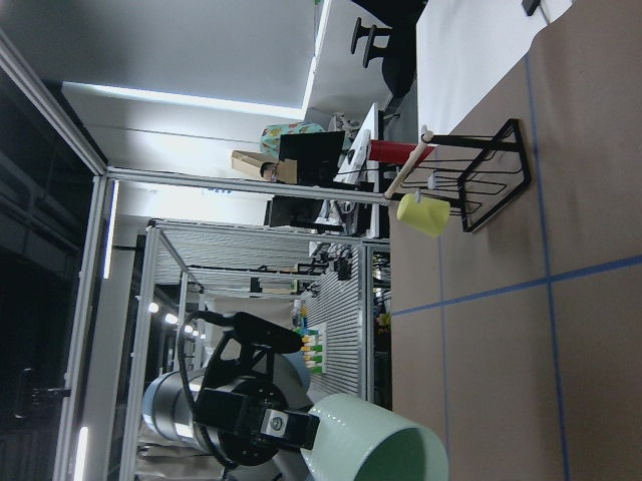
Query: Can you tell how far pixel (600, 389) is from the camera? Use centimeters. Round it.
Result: 56 centimeters
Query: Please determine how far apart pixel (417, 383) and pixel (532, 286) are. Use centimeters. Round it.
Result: 49 centimeters
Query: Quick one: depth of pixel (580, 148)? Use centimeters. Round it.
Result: 62 centimeters
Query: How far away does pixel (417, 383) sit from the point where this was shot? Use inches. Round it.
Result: 43 inches
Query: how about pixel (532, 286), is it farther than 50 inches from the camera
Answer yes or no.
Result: No
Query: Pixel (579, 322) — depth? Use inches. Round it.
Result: 24 inches
